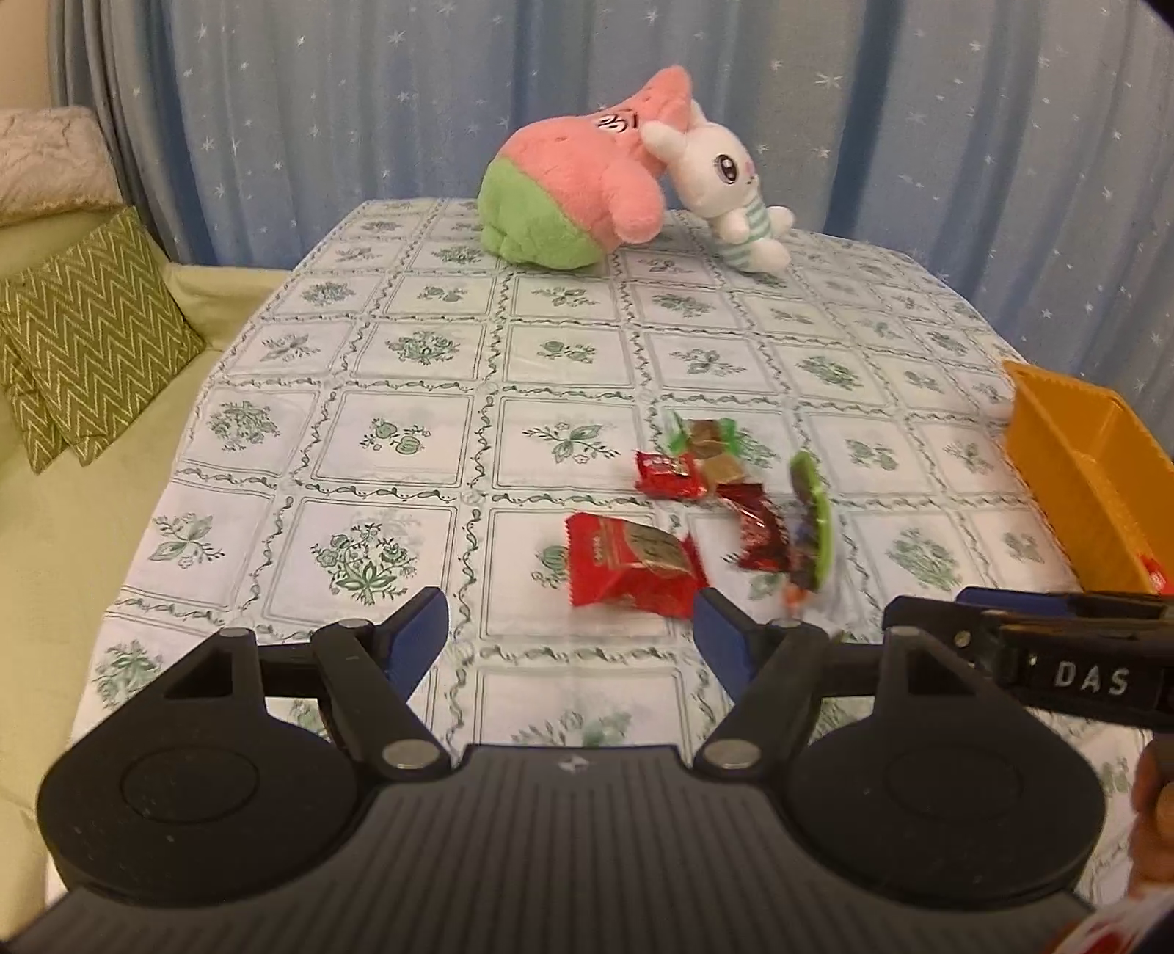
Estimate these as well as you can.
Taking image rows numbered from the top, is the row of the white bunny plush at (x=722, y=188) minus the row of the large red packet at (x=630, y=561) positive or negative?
negative
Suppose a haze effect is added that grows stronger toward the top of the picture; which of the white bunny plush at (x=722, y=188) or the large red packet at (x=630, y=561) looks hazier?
the white bunny plush
